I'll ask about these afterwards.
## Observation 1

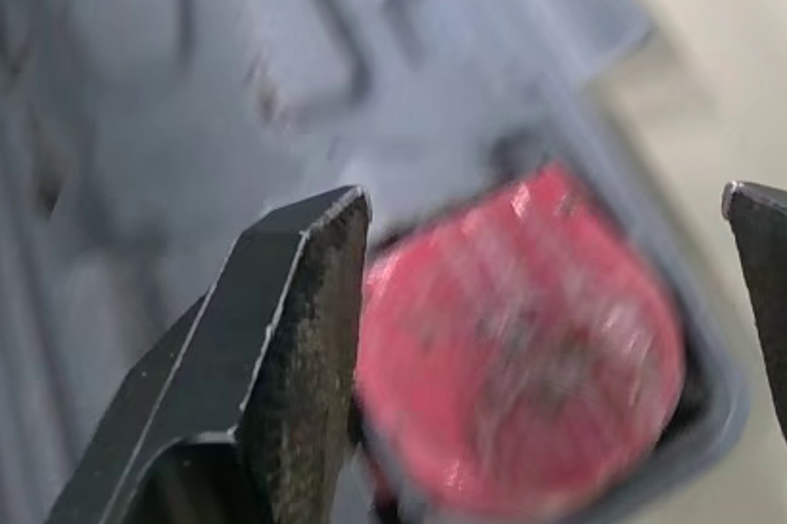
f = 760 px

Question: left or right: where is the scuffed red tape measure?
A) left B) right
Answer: B

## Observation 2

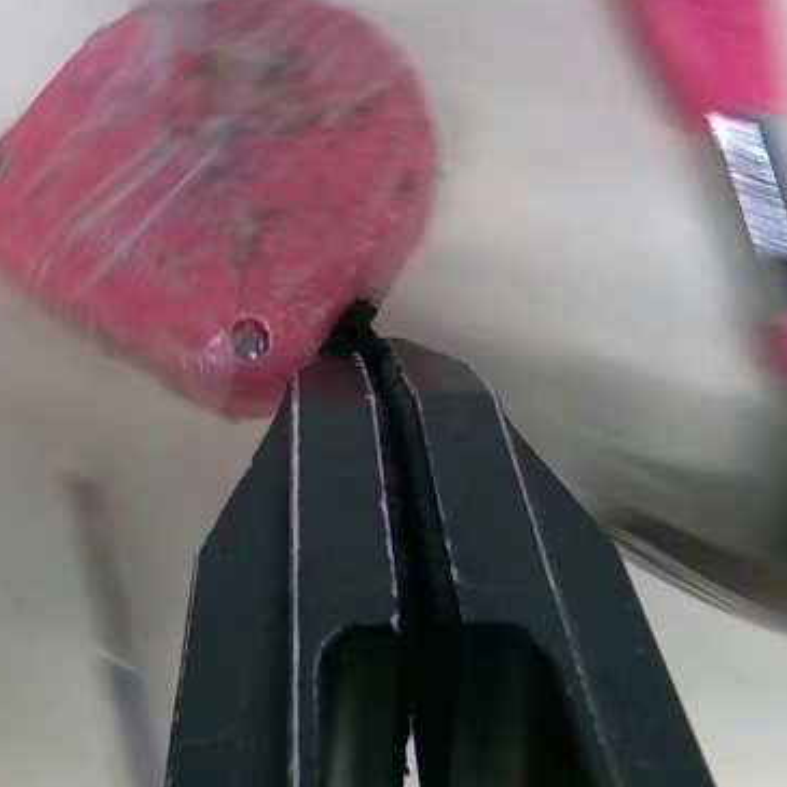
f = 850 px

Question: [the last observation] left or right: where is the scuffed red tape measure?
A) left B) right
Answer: A

